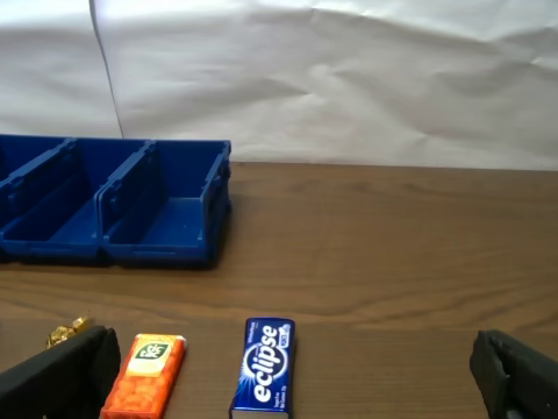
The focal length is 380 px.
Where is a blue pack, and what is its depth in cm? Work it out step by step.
Position in the image: (266, 374)
Edges: (240, 367), (290, 370)
Span in pixels = sqrt((290 - 240)^2 + (370 - 367)^2) = 50 px
Real span: about 3.3 cm
Depth = focal length * real span / span in pixels = 380 * 3.3 / 50 = 25.1 cm
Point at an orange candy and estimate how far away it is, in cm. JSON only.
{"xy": [144, 382], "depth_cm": 25.2}
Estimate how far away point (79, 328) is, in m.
0.299
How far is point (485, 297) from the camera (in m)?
0.358
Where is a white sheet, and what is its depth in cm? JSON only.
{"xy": [485, 83], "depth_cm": 54.2}
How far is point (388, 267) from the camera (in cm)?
39.2
